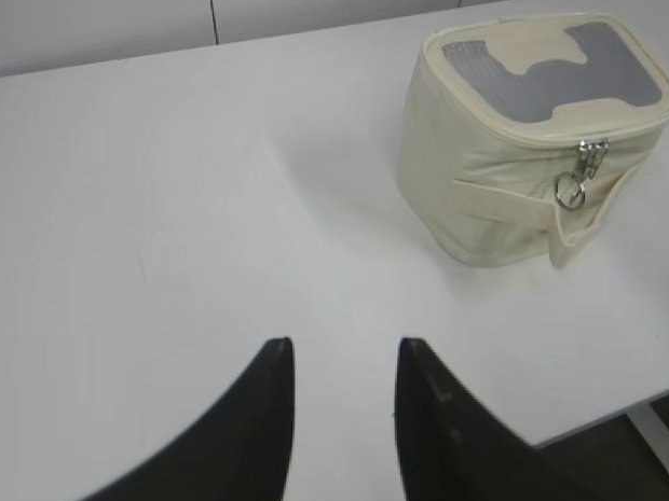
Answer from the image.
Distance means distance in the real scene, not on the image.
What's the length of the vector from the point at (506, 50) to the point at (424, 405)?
About 397 mm.
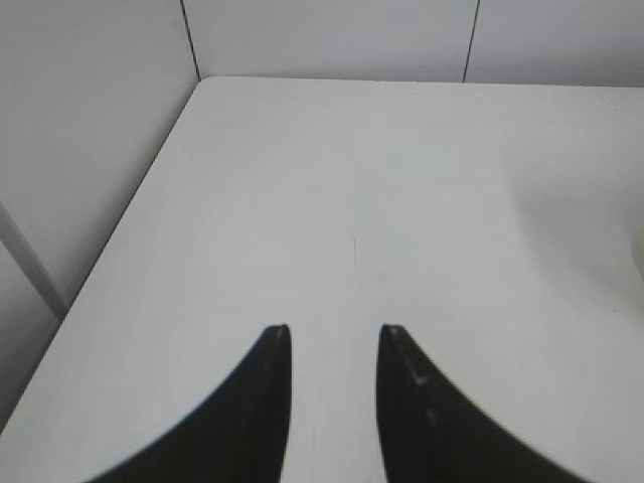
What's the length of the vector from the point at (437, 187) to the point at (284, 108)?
About 241 mm.
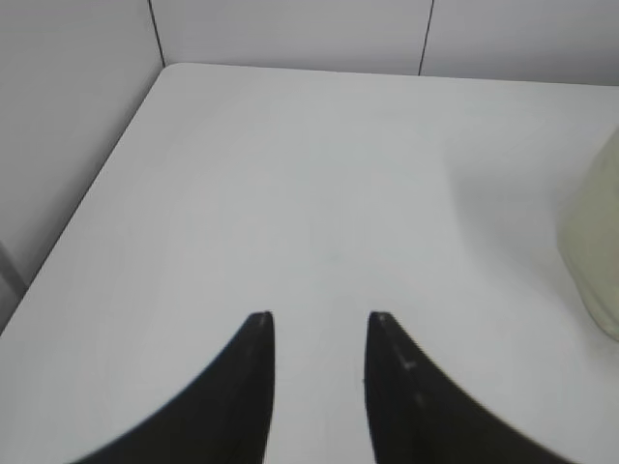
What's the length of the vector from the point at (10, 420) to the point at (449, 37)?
About 719 mm.
